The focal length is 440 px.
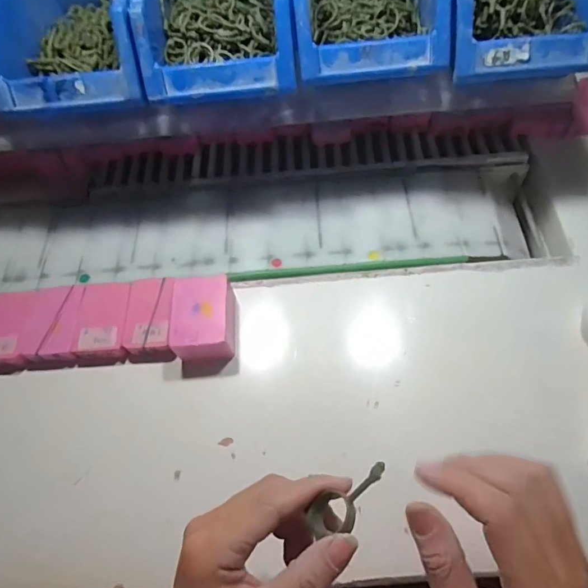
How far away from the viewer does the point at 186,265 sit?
1.480ft

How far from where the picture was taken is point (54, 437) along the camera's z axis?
1.263ft

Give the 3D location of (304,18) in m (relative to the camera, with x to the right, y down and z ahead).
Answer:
(0.009, -0.216, 0.355)

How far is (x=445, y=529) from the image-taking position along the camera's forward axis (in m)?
0.21

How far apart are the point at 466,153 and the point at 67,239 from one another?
0.45 metres

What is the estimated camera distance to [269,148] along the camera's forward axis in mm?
533

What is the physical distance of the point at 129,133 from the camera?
1.362 ft

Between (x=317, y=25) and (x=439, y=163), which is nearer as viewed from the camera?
(x=317, y=25)

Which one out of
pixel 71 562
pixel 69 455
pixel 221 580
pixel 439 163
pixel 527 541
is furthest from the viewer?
pixel 439 163

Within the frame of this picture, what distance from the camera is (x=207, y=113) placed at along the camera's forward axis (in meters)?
0.40

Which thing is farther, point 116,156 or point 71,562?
point 116,156

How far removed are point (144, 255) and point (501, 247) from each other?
1.177 feet

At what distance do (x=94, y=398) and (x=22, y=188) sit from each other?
0.28 m

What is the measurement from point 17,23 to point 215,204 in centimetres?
22.2

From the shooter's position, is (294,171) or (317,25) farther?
(294,171)

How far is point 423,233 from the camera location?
0.44 metres

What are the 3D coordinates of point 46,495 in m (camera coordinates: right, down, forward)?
(-0.197, 0.162, 0.364)

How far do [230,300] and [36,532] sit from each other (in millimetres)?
237

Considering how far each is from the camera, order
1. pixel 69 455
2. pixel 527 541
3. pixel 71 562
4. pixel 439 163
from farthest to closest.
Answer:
pixel 439 163 → pixel 69 455 → pixel 71 562 → pixel 527 541

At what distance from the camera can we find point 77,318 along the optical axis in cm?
42.1

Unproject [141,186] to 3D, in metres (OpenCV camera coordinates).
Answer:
(-0.175, -0.124, 0.531)

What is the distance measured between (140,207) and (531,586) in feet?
1.57

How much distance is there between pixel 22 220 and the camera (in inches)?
19.85
